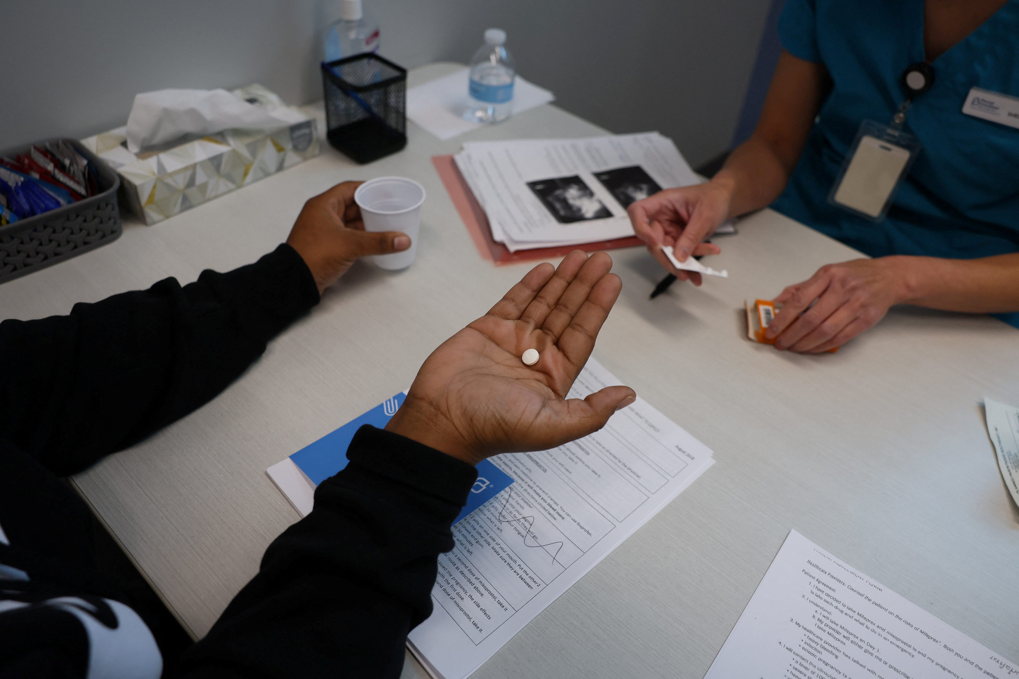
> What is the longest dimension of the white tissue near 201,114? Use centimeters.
Best guess, 17.8cm.
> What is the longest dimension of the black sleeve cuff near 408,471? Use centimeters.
Best guess, 8.3cm.
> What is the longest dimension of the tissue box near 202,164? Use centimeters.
Best guess, 20.3cm.
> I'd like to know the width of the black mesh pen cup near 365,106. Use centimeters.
My estimate is 9.5cm.
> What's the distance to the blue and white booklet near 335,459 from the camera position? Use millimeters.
I'd say 530mm.
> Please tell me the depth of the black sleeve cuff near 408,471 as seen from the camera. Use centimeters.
46.7cm or so.
